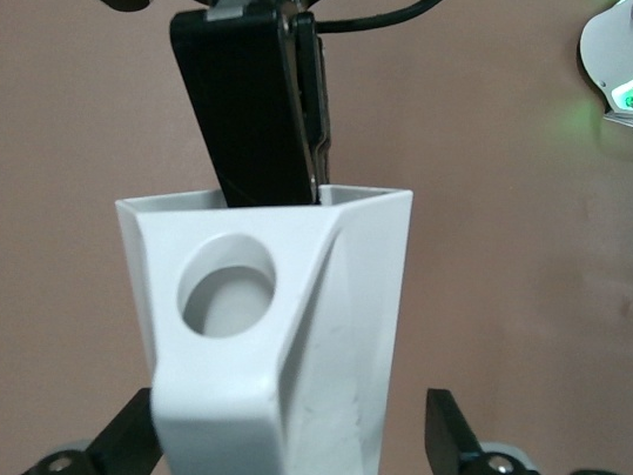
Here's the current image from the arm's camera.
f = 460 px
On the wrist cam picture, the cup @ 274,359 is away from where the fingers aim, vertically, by 4.3 cm up.
